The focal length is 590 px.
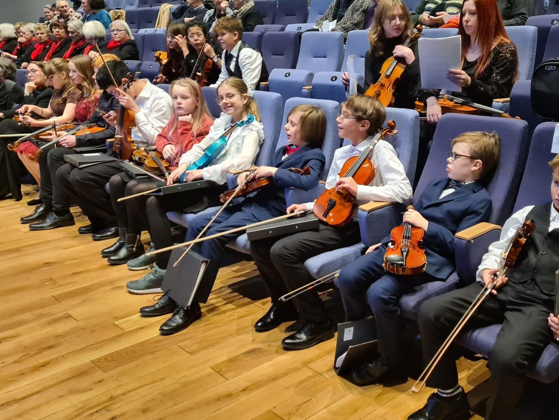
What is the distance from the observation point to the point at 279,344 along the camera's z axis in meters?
2.45

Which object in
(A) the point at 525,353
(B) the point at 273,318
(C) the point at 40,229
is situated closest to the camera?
(A) the point at 525,353

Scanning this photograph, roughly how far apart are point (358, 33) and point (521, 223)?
8.38ft

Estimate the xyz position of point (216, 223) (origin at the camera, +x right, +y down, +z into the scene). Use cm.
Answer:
(-29, 6, 278)

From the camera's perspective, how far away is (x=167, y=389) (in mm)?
2186

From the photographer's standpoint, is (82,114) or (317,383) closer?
(317,383)

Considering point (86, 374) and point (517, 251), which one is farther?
point (86, 374)

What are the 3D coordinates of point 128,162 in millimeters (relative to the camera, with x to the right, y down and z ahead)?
(-893, -281, 3528)

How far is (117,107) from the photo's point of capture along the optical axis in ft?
12.8

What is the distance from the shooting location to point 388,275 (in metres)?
2.03

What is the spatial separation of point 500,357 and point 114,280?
86.4 inches

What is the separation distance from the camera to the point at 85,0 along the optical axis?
763 centimetres

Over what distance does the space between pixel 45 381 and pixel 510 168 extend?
1938 mm

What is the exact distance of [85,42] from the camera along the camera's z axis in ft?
20.1

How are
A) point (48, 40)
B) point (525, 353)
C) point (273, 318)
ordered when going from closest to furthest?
1. point (525, 353)
2. point (273, 318)
3. point (48, 40)

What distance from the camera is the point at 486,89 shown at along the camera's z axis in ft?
8.63

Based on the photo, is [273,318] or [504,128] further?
[273,318]

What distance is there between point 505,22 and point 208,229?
232 cm

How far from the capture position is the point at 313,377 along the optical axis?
86.0 inches

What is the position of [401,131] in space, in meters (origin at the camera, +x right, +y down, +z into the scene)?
(0.52, -0.33, 2.47)

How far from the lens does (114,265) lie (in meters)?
3.42

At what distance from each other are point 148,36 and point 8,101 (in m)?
1.62

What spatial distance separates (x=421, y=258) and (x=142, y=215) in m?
1.79
